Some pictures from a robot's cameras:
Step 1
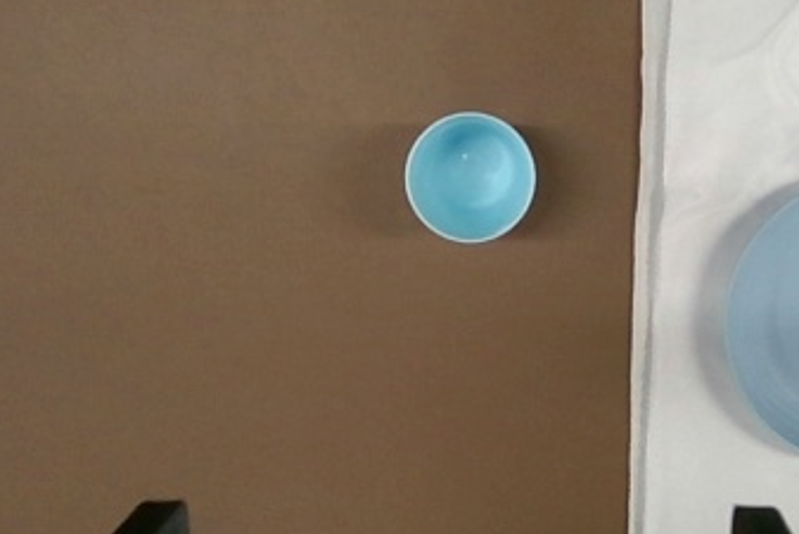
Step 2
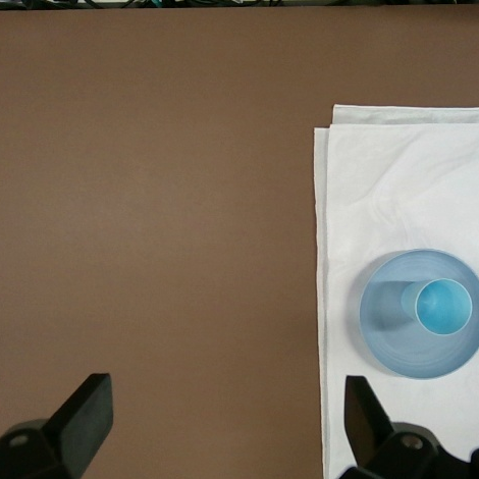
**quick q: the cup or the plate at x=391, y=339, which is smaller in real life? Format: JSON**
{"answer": "cup"}

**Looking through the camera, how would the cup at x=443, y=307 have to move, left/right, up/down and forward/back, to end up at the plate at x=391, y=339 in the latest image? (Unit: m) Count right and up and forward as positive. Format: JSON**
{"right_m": -0.063, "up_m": -0.056, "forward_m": 0.036}

